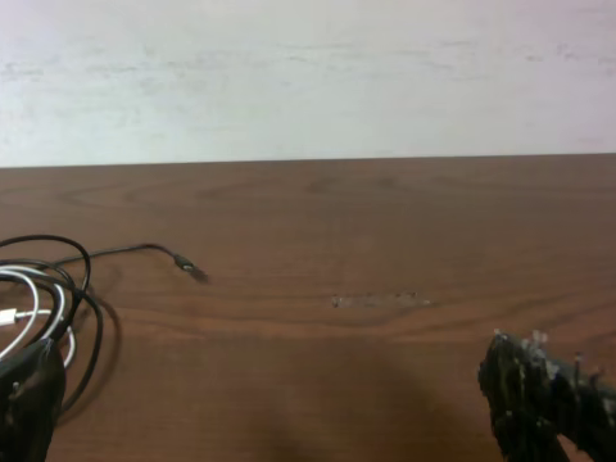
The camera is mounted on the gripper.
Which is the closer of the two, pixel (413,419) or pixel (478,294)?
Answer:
Going with pixel (413,419).
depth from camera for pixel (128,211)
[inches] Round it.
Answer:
Pixel (128,211) sits about 19 inches away.
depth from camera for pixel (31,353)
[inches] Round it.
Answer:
I'd estimate 3 inches.
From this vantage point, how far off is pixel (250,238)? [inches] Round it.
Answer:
It's 17 inches away.
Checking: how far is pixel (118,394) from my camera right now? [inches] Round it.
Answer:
Depth: 11 inches.
